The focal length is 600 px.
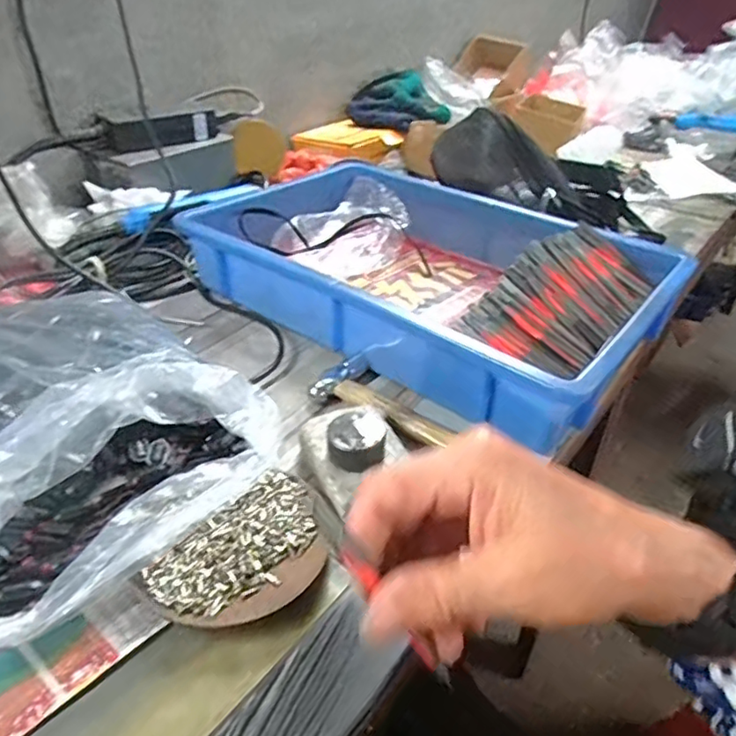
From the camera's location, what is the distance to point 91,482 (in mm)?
398

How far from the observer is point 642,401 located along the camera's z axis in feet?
5.583

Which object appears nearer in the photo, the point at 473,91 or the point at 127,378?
the point at 127,378

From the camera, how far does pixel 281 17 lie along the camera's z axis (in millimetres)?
877

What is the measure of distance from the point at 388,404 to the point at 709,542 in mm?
266

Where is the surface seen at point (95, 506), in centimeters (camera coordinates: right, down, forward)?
(-17.2, 8.8, 38.0)

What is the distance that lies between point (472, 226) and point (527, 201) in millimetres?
96

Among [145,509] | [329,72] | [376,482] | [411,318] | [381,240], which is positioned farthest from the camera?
[329,72]

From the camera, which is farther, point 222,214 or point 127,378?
point 222,214

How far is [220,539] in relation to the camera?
0.348 meters

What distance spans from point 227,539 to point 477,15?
1287 millimetres

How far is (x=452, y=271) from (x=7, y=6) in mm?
525

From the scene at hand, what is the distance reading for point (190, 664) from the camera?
12.15 inches

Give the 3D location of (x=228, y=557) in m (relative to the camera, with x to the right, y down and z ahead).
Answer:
(-0.080, 0.108, 0.342)

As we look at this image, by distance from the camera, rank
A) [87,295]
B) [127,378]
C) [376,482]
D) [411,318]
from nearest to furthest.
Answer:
[376,482] < [127,378] < [411,318] < [87,295]

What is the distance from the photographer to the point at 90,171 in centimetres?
71.0

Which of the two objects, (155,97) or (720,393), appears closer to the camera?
(155,97)

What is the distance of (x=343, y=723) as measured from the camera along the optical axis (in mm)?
276

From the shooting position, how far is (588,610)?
0.203m

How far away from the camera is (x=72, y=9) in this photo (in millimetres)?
658

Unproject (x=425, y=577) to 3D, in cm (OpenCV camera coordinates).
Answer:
(2.0, 7.2, 20.7)

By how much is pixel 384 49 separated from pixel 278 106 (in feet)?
0.903

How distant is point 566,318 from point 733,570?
0.296 meters
